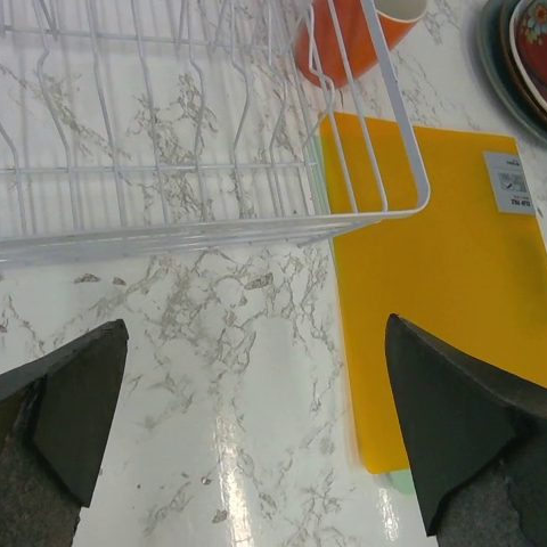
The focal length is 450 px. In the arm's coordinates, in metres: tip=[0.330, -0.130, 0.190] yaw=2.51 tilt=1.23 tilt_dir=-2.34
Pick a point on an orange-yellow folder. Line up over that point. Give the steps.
Orange-yellow folder: at (462, 268)
Spot straight below the gripper: (166, 378)
Offset right in the picture: about 0.265 m
Offset up in the picture: about 0.105 m
Picture right, in the arm's axes = (cos(yaw), sin(yaw)) = (cos(2.51), sin(2.51)) = (-0.807, 0.590)
Picture up, in the arm's axes = (-sin(yaw), cos(yaw)) = (-0.590, -0.807)
Move = offset right * picture right + offset up * picture up = 0.265 * (-0.807, 0.590) + 0.105 * (-0.590, -0.807) = (-0.276, 0.072) m
Target = tip + move = (0.330, -0.130) + (-0.276, 0.072) = (0.054, -0.058) m
Length of the move = sqrt((-0.276)^2 + 0.072^2) = 0.285 m
Lined up before moving (within 0.02 m)? 0.285 >= 0.02, so no
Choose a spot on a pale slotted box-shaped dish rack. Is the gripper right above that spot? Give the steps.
Pale slotted box-shaped dish rack: at (76, 130)
Spot straight below the gripper: (166, 378)
Offset right in the picture: about -0.078 m
Offset up in the picture: about 0.176 m
Picture right, in the arm's axes = (cos(yaw), sin(yaw)) = (cos(2.51), sin(2.51)) = (-0.807, 0.590)
Picture up, in the arm's axes = (-sin(yaw), cos(yaw)) = (-0.590, -0.807)
Move = offset right * picture right + offset up * picture up = -0.078 * (-0.807, 0.590) + 0.176 * (-0.590, -0.807) = (-0.041, -0.188) m
Target = tip + move = (0.330, -0.130) + (-0.041, -0.188) = (0.289, -0.318) m
Length of the move = sqrt((-0.041)^2 + (-0.188)^2) = 0.192 m
Lined up (within 0.02 m)? 0.192 >= 0.02, so no
